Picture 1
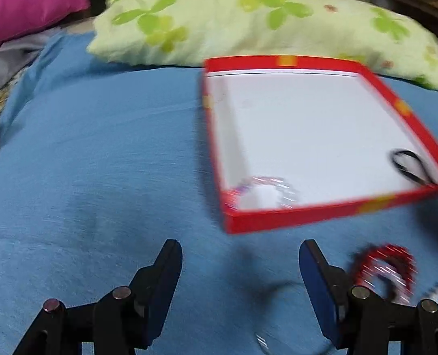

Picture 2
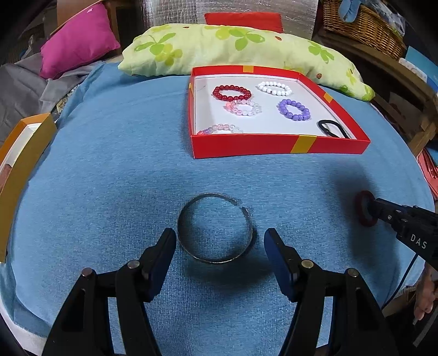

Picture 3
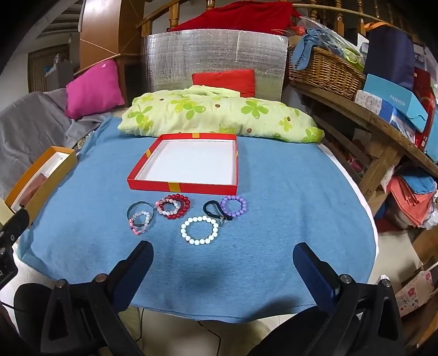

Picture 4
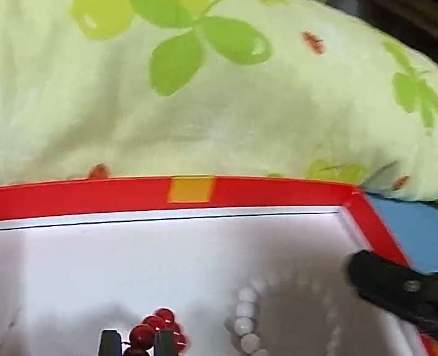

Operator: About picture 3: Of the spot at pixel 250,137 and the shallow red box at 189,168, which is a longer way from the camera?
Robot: The spot at pixel 250,137.
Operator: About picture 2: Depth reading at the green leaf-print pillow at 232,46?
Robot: 29.2 centimetres.
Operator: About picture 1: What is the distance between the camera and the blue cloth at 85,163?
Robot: 24.4 centimetres.
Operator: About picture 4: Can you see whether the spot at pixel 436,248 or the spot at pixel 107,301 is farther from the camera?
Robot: The spot at pixel 436,248.
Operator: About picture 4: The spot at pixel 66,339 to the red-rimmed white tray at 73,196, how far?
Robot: 7.6 centimetres.
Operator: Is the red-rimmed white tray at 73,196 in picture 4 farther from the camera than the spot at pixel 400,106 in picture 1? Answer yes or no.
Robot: No.
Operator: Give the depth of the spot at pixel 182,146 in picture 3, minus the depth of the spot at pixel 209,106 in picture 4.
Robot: 30.1 centimetres.
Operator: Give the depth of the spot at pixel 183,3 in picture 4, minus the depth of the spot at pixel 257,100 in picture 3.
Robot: -38.3 centimetres.
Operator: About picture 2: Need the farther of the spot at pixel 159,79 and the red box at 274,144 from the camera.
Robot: The spot at pixel 159,79.
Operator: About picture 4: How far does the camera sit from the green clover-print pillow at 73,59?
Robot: 18.4 centimetres.
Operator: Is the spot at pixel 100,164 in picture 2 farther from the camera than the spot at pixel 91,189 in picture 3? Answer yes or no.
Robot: No.
